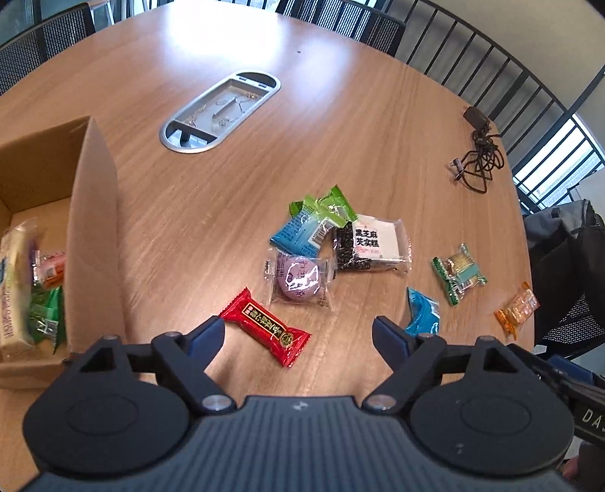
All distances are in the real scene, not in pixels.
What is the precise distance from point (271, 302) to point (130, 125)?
0.31m

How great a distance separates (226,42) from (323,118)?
0.33 meters

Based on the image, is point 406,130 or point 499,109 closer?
point 406,130

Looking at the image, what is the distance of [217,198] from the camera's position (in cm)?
28.7

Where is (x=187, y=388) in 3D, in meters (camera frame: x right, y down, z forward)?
(-0.030, 0.035, 0.065)

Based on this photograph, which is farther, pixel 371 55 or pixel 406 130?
pixel 371 55

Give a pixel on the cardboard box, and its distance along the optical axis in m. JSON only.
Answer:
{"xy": [95, 227], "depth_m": 0.162}

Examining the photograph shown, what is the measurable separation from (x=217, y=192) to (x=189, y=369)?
0.24m

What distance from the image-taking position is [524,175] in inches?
54.98

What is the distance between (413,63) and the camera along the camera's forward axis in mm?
1226

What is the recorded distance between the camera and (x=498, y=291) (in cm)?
33.8

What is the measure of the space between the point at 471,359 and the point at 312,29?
2.900 feet

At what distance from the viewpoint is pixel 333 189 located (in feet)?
0.99

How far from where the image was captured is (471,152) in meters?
0.49

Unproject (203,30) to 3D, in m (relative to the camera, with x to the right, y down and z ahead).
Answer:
(-0.234, -0.545, 0.496)

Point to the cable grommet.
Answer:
(221,112)

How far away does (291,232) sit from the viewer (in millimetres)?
267

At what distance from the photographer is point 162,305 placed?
22.2cm

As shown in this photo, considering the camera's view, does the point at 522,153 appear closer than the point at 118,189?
No
